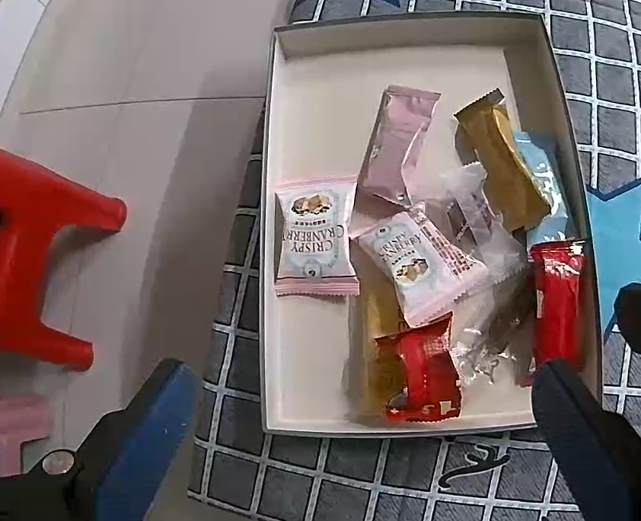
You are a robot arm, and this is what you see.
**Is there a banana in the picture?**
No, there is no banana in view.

**How much distance lies between the surface at <212, 464> and the shallow white box near <314, 78>, point to point? Round it. Answer in a sentence.**
The actual distance between the surface at <212, 464> and the shallow white box near <314, 78> is close to 30 centimeters.

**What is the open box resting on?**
A dark mat with a white grid pattern.

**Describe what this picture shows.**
A gripper reaches toward a shallow open box holding several wrapped snacks, set on a dark gridded mat on a tiled floor with a red plastic object off to the left.

